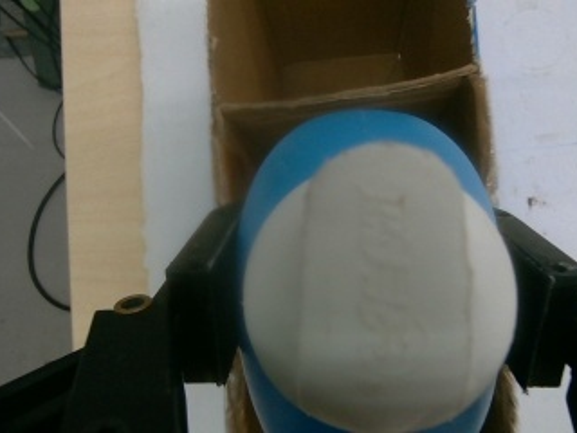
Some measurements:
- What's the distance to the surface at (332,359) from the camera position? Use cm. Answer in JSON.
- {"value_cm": 5.9}
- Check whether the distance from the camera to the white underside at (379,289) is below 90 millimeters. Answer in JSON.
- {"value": true}
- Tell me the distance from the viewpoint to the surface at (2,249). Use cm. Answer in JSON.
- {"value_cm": 114.4}
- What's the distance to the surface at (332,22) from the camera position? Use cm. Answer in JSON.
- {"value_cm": 26.2}
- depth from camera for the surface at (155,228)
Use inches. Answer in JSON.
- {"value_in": 13.4}
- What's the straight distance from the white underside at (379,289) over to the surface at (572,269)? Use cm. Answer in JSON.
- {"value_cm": 4.1}
